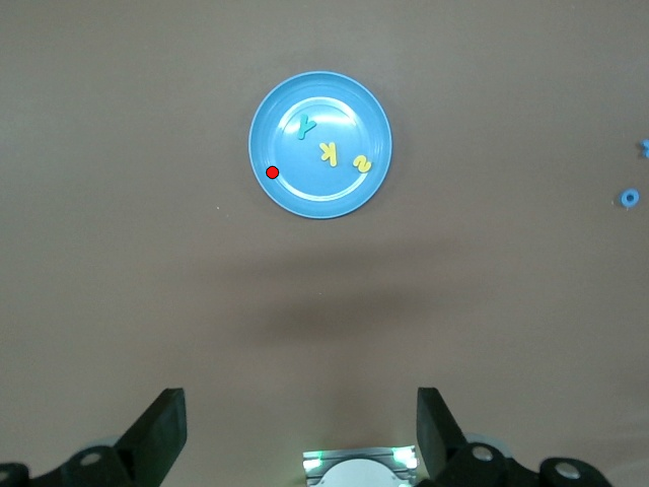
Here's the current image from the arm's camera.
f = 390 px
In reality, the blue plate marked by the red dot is 8 inches wide.
